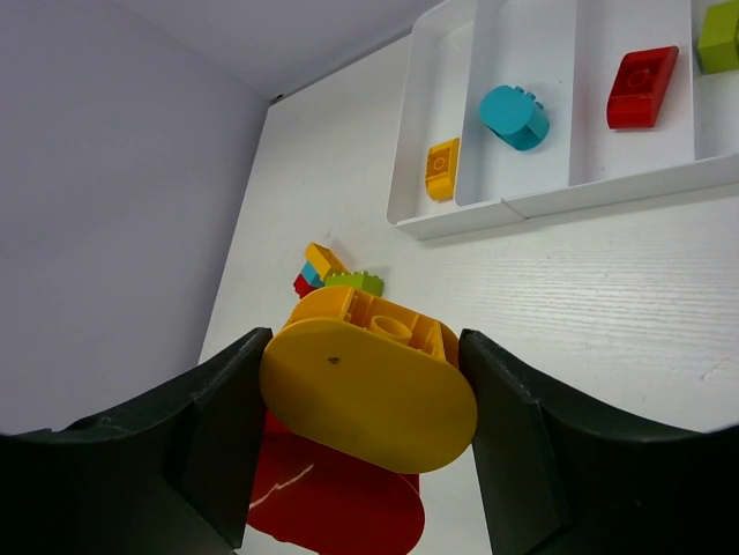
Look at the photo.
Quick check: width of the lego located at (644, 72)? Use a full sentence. In reality, the lego located at (644, 72) is 36 mm wide.
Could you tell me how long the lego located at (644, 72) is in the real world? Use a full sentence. The actual length of the lego located at (644, 72) is close to 57 mm.
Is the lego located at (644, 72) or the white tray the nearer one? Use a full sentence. From the camera's viewpoint, the closer of the lego located at (644, 72) and the white tray is the lego.
